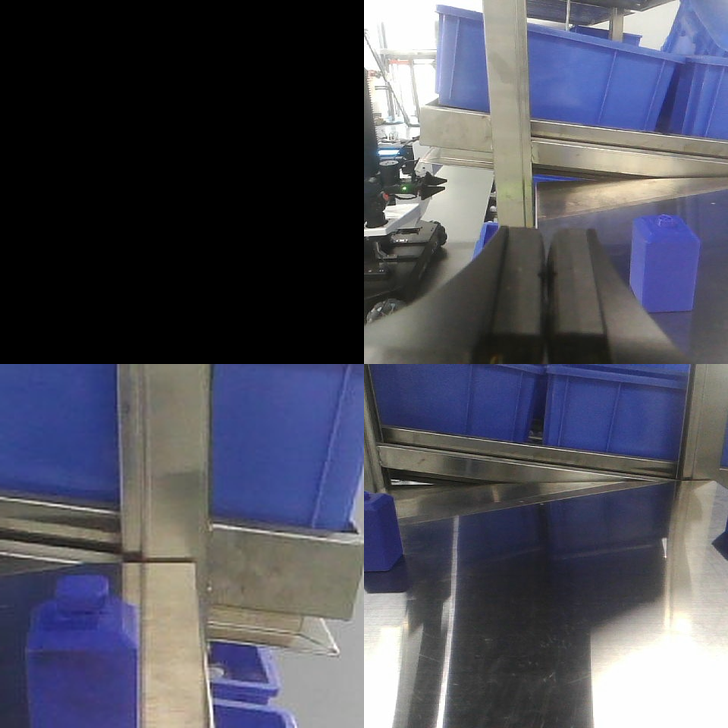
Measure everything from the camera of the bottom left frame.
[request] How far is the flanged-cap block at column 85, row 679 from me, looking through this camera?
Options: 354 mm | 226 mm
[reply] 354 mm
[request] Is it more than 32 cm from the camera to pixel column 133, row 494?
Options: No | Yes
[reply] Yes
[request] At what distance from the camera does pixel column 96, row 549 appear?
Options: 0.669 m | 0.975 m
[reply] 0.669 m
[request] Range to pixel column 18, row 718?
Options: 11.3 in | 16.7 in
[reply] 16.7 in
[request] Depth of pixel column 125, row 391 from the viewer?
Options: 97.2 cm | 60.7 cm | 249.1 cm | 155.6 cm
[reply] 60.7 cm
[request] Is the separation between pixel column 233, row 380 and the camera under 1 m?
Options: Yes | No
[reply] Yes
